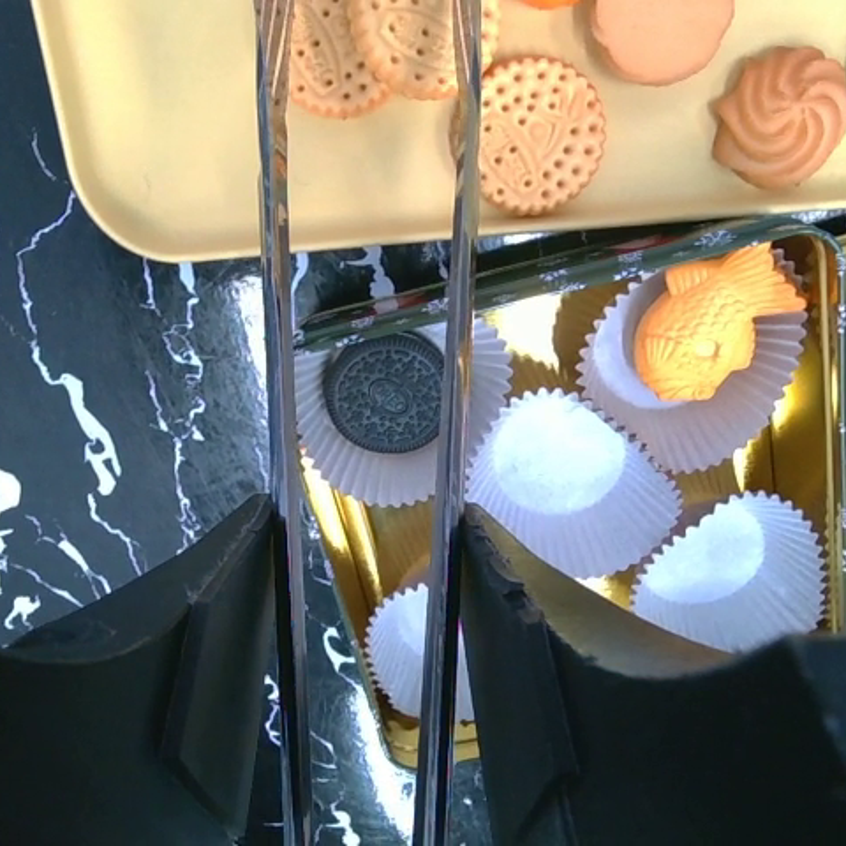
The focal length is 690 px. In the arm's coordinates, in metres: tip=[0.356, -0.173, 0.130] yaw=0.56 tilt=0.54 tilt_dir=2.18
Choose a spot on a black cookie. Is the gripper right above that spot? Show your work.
Black cookie: at (385, 393)
Spot straight below the gripper: (379, 393)
Offset right in the image ≈ 0.002 m
Offset up in the image ≈ 0.000 m
Image right, in the arm's axes = (cos(yaw), sin(yaw)) = (cos(0.56), sin(0.56)) = (0.847, 0.531)
Image up, in the arm's axes = (-sin(yaw), cos(yaw)) = (-0.531, 0.847)
Move = offset right × image right + offset up × image up = 0.002 × (0.847, 0.531) + 0.000 × (-0.531, 0.847) = (0.002, 0.001) m
New position = tip + move = (0.356, -0.173) + (0.002, 0.001) = (0.358, -0.172) m
Distance to move = √(0.002² + 0.001²) = 0.002 m
Lined up (within 0.02 m)? 0.002 < 0.02, so yes
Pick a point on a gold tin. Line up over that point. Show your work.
Gold tin: at (832, 353)
Spot straight below the gripper: (379, 393)
Offset right in the image ≈ 0.137 m
Offset up in the image ≈ 0.024 m
Image right, in the arm's axes = (cos(yaw), sin(yaw)) = (cos(0.56), sin(0.56)) = (0.847, 0.531)
Image up, in the arm's axes = (-sin(yaw), cos(yaw)) = (-0.531, 0.847)
Move = offset right × image right + offset up × image up = 0.137 × (0.847, 0.531) + 0.024 × (-0.531, 0.847) = (0.103, 0.093) m
New position = tip + move = (0.356, -0.173) + (0.103, 0.093) = (0.459, -0.080) m
Distance to move = √(0.103² + 0.093²) = 0.139 m
Lined up before moving (within 0.02 m)? 0.139 ≥ 0.02, so no
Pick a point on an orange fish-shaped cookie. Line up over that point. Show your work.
Orange fish-shaped cookie: at (705, 321)
Spot straight below the gripper: (379, 393)
Offset right in the image ≈ 0.105 m
Offset up in the image ≈ 0.030 m
Image right, in the arm's axes = (cos(yaw), sin(yaw)) = (cos(0.56), sin(0.56)) = (0.847, 0.531)
Image up, in the arm's axes = (-sin(yaw), cos(yaw)) = (-0.531, 0.847)
Move = offset right × image right + offset up × image up = 0.105 × (0.847, 0.531) + 0.030 × (-0.531, 0.847) = (0.073, 0.081) m
New position = tip + move = (0.356, -0.173) + (0.073, 0.081) = (0.429, -0.092) m
Distance to move = √(0.073² + 0.081²) = 0.109 m
Lined up before moving (within 0.02 m)? 0.109 ≥ 0.02, so no
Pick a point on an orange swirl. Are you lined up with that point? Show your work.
Orange swirl: at (781, 115)
Spot straight below the gripper: (379, 393)
Offset right in the image ≈ 0.123 m
Offset up in the image ≈ 0.093 m
Image right, in the arm's axes = (cos(yaw), sin(yaw)) = (cos(0.56), sin(0.56)) = (0.847, 0.531)
Image up, in the arm's axes = (-sin(yaw), cos(yaw)) = (-0.531, 0.847)
Move = offset right × image right + offset up × image up = 0.123 × (0.847, 0.531) + 0.093 × (-0.531, 0.847) = (0.055, 0.144) m
New position = tip + move = (0.356, -0.173) + (0.055, 0.144) = (0.411, -0.029) m
Distance to move = √(0.055² + 0.144²) = 0.154 m
Lined up (within 0.02 m)? 0.154 ≥ 0.02, so no
